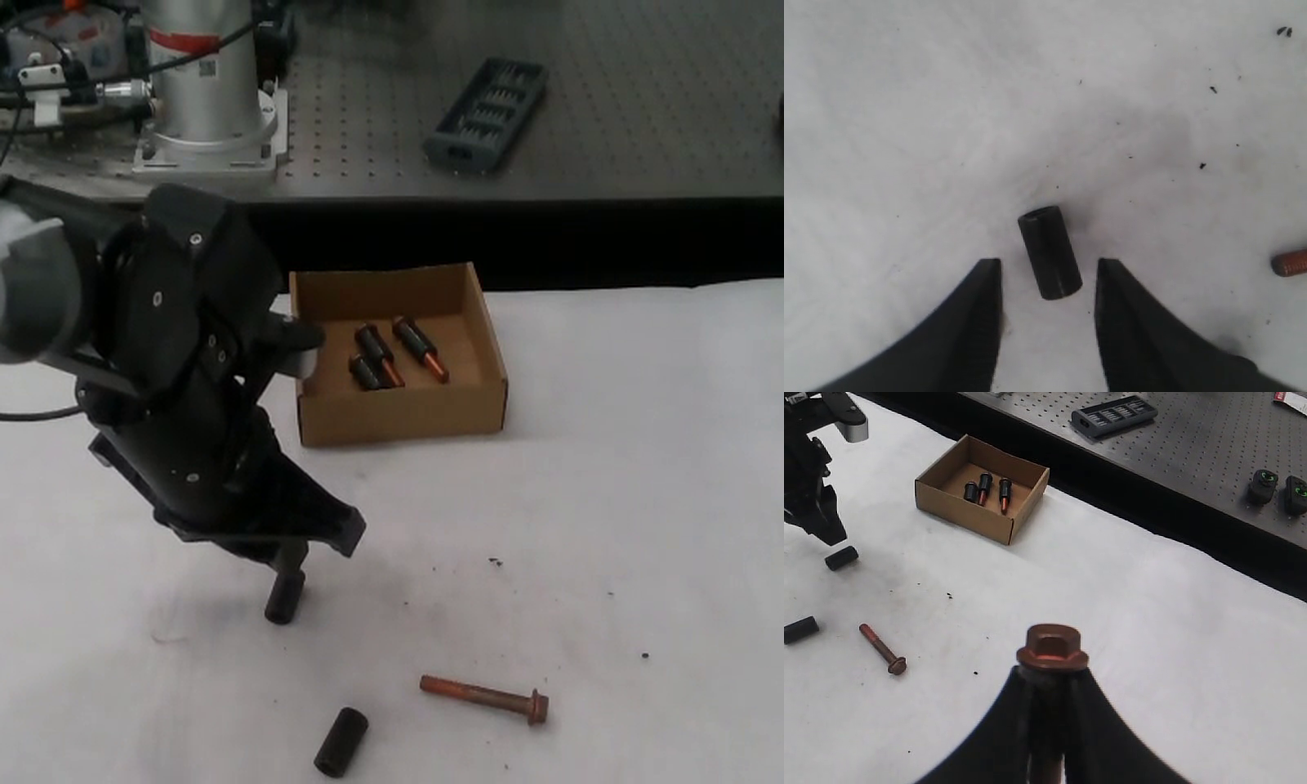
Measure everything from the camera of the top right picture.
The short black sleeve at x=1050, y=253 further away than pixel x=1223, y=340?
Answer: No.
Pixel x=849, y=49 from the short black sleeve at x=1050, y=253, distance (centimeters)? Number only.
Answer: 11.2
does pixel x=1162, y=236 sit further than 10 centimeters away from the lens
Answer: Yes.
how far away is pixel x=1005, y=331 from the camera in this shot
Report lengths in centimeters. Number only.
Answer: 17.6
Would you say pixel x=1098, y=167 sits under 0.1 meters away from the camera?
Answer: No.
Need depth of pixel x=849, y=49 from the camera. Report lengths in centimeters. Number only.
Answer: 15.8
